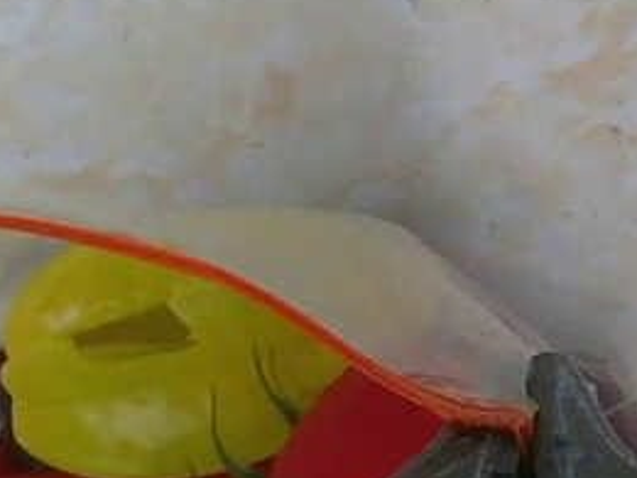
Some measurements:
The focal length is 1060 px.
Distance of the pepper located at x=148, y=366 from the lens? around 9.5 in
How long would a straight line from the pepper located at x=148, y=366 to point x=591, y=437 be? around 5.8 in
Please report the distance between the lens and point x=442, y=177. around 14.2 in
Check whether the distance from the camera to point x=403, y=15 is below 10 in. Reply YES or NO. NO
Looking at this photo, what's the depth of point x=591, y=437? around 4.2 in
If I'm looking through this camera, how far away is point x=508, y=253? around 13.9 in
